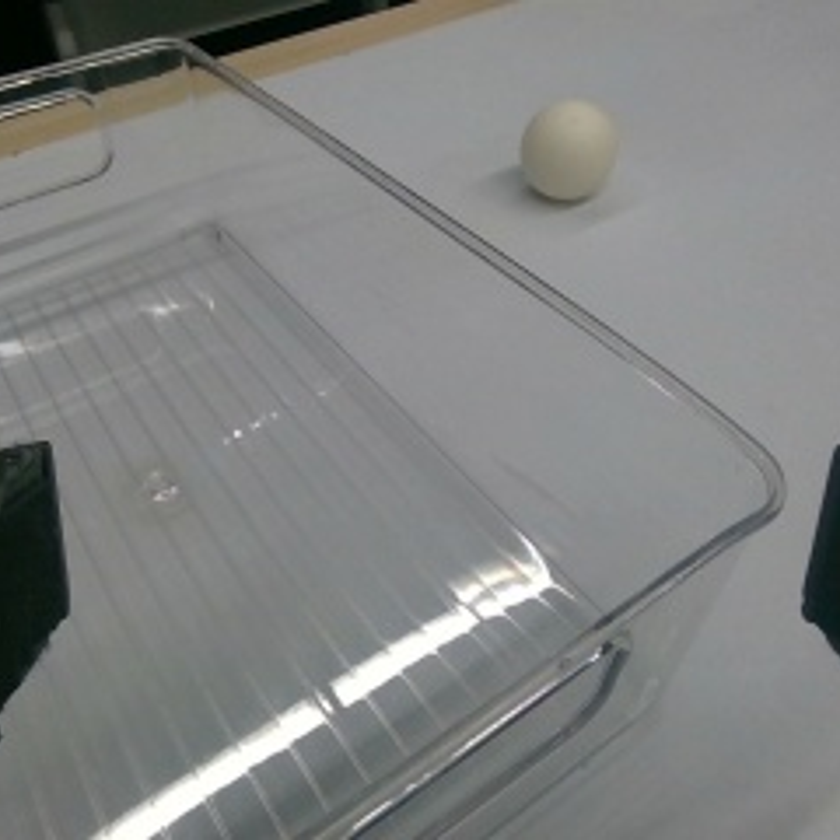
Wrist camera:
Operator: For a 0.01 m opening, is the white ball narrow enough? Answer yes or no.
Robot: no
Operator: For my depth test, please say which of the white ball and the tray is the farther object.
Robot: the white ball
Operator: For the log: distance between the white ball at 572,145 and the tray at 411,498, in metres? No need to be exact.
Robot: 0.17 m
